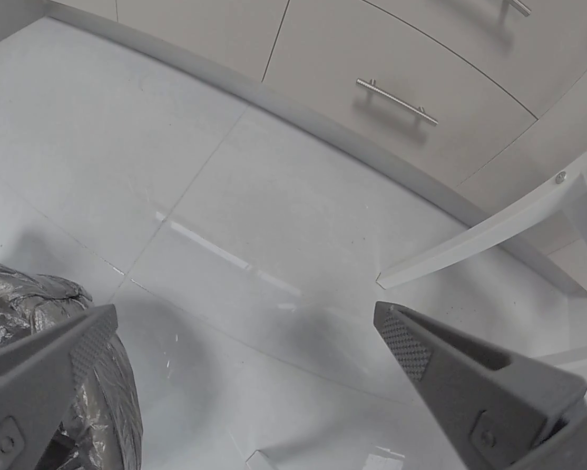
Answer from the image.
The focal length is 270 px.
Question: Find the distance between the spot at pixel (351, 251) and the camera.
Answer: 0.541 m.

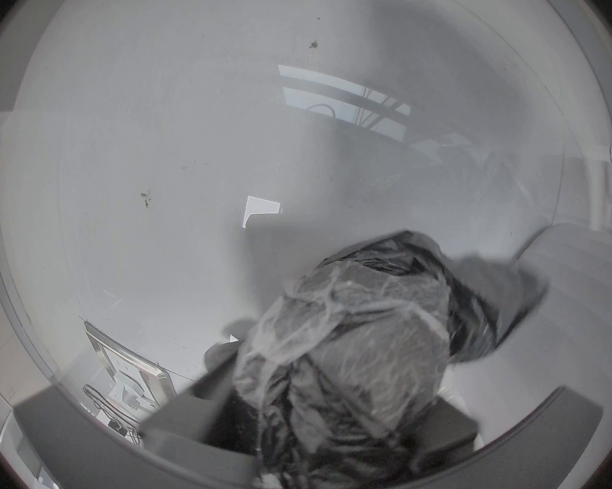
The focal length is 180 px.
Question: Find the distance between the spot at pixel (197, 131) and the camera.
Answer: 0.083 m.

